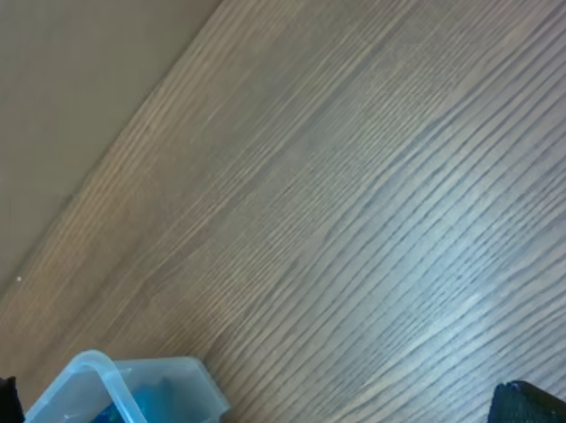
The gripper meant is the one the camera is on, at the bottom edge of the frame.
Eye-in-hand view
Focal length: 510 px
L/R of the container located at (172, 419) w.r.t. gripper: left
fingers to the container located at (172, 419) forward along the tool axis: 24.1 centimeters
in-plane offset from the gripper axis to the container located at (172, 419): left by 6.8 centimeters, then down by 25.1 centimeters
